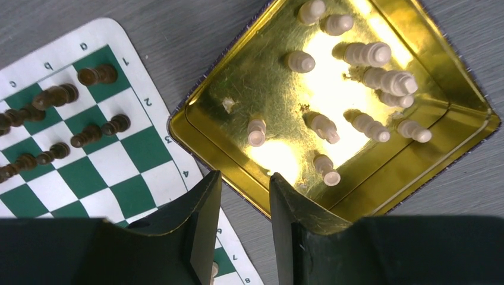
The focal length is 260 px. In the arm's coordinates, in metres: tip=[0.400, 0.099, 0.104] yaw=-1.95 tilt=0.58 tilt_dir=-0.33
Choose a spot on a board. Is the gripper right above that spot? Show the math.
Board: at (109, 182)
Spot straight below the gripper: (248, 137)
Gap right in the picture ≈ -0.136 m
Gap up in the picture ≈ -0.047 m
Picture right, in the arm's axes = (cos(yaw), sin(yaw)) = (cos(-1.95), sin(-1.95)) = (-0.370, -0.929)
Picture up, in the arm's axes = (-sin(yaw), cos(yaw)) = (0.929, -0.370)
Move = gap right * picture right + gap up * picture up = -0.136 * (-0.370, -0.929) + (-0.047) * (0.929, -0.370) = (0.007, 0.144) m
Goal = tip + move = (0.400, 0.099) + (0.007, 0.144) = (0.407, 0.243) m
Distance to move = sqrt(0.007^2 + 0.144^2) = 0.144 m
Lined up (within 0.02 m)? 0.144 >= 0.02, so no
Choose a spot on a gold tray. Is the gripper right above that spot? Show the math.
Gold tray: at (386, 169)
Spot straight below the gripper: (248, 137)
Gap right in the picture ≈ 0.126 m
Gap up in the picture ≈ -0.028 m
Picture right, in the arm's axes = (cos(yaw), sin(yaw)) = (cos(-1.95), sin(-1.95)) = (-0.370, -0.929)
Picture up, in the arm's axes = (-sin(yaw), cos(yaw)) = (0.929, -0.370)
Move = gap right * picture right + gap up * picture up = 0.126 * (-0.370, -0.929) + (-0.028) * (0.929, -0.370) = (-0.073, -0.107) m
Goal = tip + move = (0.400, 0.099) + (-0.073, -0.107) = (0.327, -0.008) m
Distance to move = sqrt((-0.073)^2 + (-0.107)^2) = 0.130 m
Lined up (within 0.02 m)? 0.130 >= 0.02, so no
